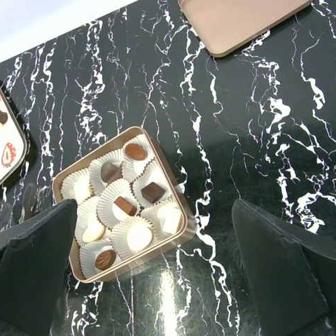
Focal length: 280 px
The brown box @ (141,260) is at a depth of 37.6cm.
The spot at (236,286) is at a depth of 35.7cm.
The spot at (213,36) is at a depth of 49.2cm.
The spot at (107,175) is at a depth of 45.9cm.
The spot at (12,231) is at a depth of 9.5cm.
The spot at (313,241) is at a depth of 8.7cm.
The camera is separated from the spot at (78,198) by 46.4cm.
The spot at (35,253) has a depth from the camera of 9.6cm.
